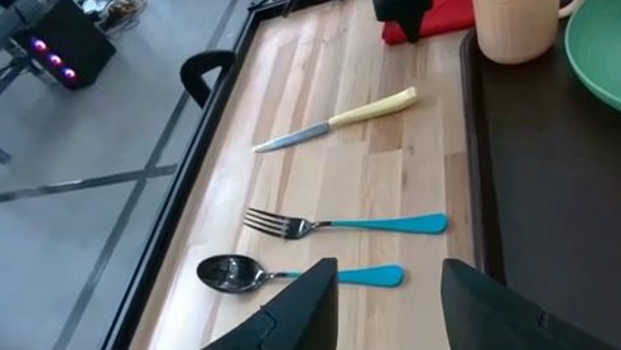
What's the along-axis gap between the gripper tips and the tray at x=615, y=200?
0.210 metres.

Is the gap between the fingertips and the spoon smaller than 0.7 metres? True or false?
True.

Does the end effector have to travel left to line up with the tray at x=615, y=200? True or false?
False.

The fork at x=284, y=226, left or right of the fingertips, and how much?
Left 0.088 metres.

Going 0.4 metres along the direction the fingers point: short of the fork still? True or false?
False.

